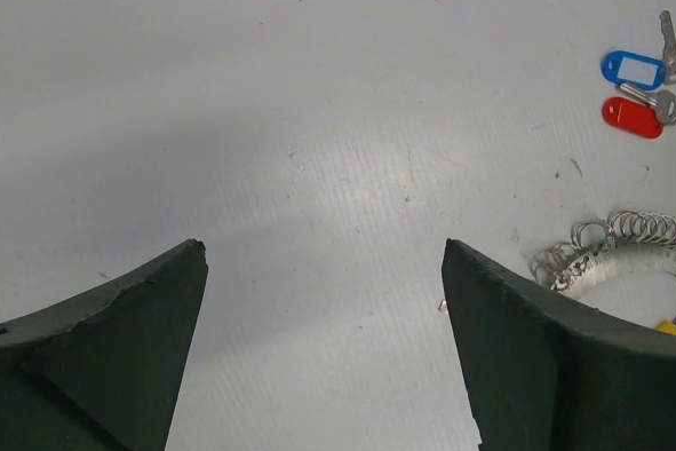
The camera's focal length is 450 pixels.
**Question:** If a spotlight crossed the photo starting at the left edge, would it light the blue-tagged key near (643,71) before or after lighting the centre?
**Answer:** after

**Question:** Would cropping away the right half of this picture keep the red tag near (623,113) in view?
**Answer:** no

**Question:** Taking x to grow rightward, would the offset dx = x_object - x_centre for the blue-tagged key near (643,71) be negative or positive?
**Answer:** positive

